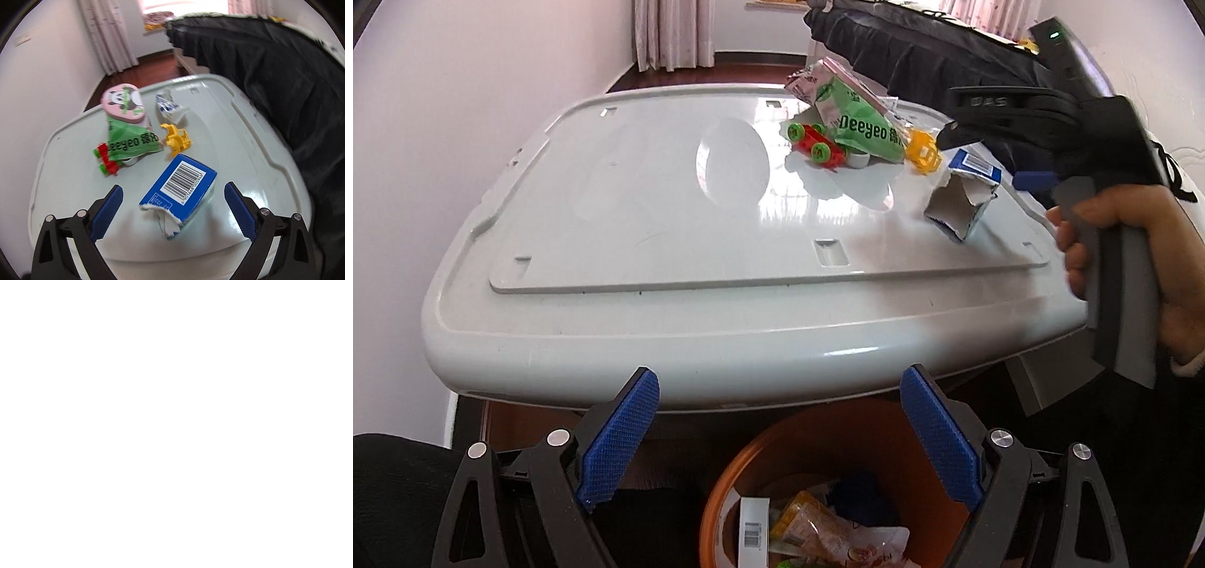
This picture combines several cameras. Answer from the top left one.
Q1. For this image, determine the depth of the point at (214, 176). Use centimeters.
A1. 12 cm

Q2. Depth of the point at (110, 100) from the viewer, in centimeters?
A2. 20 cm

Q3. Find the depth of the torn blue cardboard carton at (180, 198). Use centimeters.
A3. 11 cm

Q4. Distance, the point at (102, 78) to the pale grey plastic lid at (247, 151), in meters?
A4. 1.87 m

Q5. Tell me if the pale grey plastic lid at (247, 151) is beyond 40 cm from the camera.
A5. nope

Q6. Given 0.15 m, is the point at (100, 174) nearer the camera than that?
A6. nope

